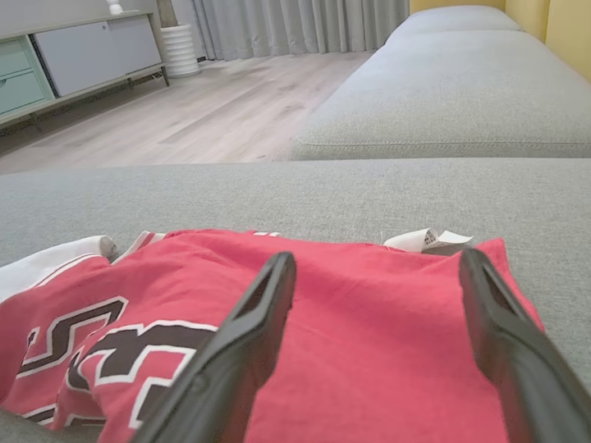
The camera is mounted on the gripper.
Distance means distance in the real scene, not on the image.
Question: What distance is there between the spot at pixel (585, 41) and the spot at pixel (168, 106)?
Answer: 2260 mm

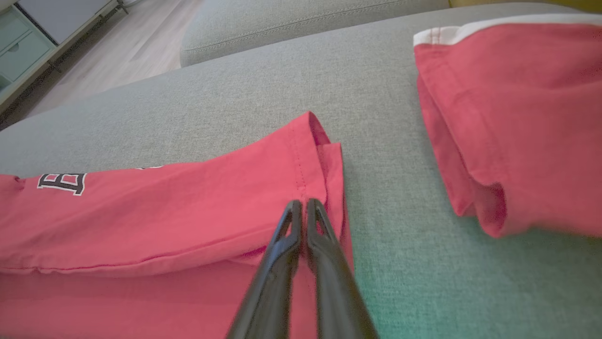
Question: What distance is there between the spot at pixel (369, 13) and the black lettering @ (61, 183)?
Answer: 482 mm

